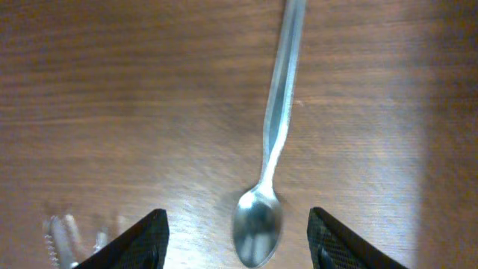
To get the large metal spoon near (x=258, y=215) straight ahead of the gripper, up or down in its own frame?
Down.
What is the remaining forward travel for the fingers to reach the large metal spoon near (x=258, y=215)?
About 3.5 cm.
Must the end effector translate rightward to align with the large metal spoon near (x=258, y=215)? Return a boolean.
true
